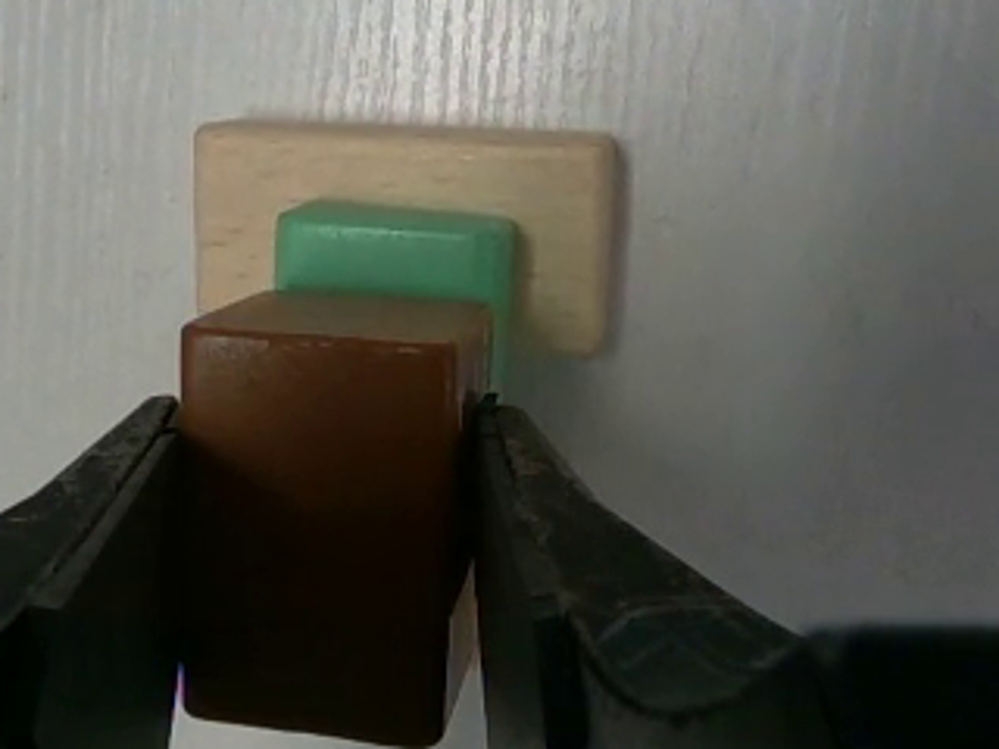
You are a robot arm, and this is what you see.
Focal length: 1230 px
With respect to the dark brown cube located at (323, 401), does the green block located at (335, 244) appear down or up in the frame? -> up
Would the fingertips stop short of the green block located at (335, 244) with the gripper advancing 3 in? (Y/N) -> N
right or left: to end up in the horizontal centre of the frame, which way does the dark brown cube located at (323, 401) move? -> right
